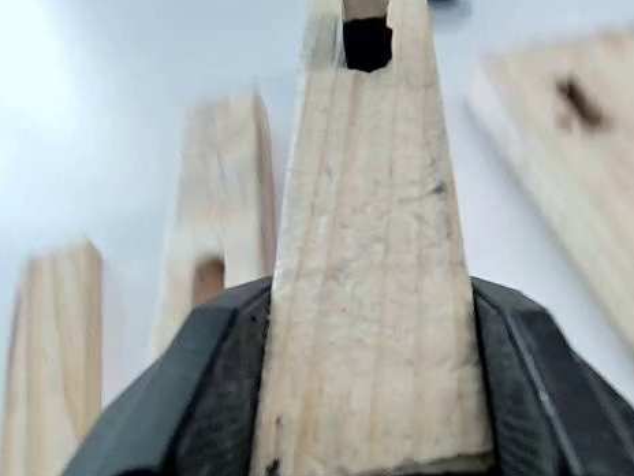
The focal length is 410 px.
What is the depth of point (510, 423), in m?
0.064
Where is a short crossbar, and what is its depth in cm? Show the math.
Position in the image: (45, 354)
Edge pixels: (8, 389), (100, 399)
Size in the image = sqrt((100 - 8)^2 + (399 - 389)^2) = 93 px
Actual size: about 3.1 cm
Depth = focal length * actual size / size in the image = 410 * 3.1 / 93 = 13.7 cm
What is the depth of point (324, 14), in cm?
13.5
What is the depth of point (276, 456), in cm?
7.1
